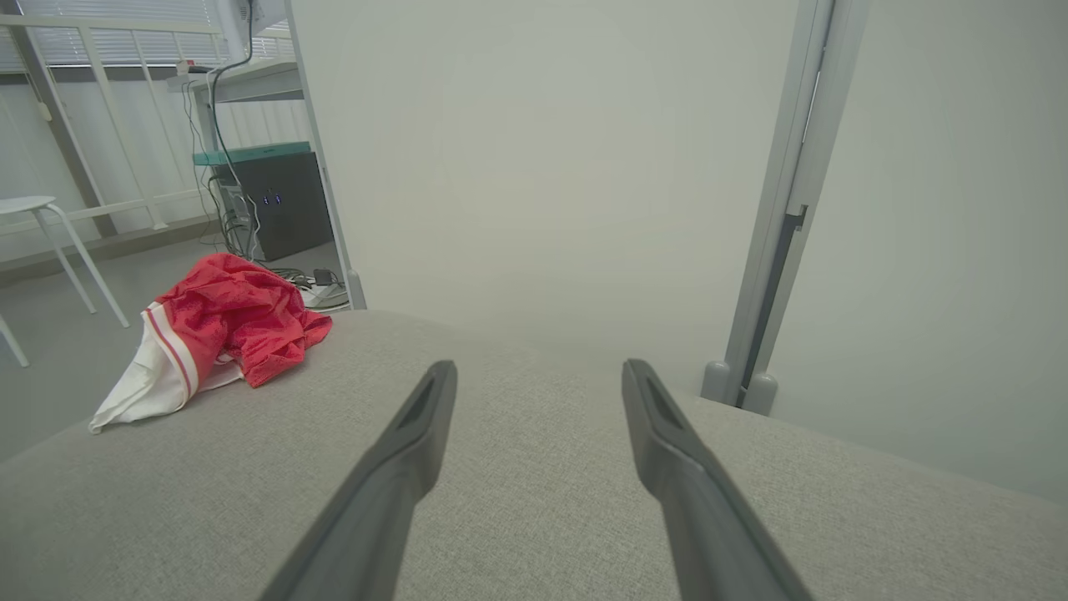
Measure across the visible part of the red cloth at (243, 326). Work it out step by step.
Real size ≈ 14.4 cm
Opposite edges: (205, 257), (272, 378)
Size in the image = √((272 − 205)² + (378 − 257)²) = 138 px
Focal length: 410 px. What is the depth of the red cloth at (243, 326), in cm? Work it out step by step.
Distance from the camera = focal length × real size ÷ size in the image = 410 × 14.4 ÷ 138 = 42.8 cm
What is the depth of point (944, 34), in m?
0.399
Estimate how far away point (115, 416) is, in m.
0.382
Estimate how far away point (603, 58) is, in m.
0.591
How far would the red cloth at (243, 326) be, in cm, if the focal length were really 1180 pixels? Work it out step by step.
Distance from the camera = focal length × real size ÷ size in the image = 1180 × 14.4 ÷ 138 = 123.1 cm
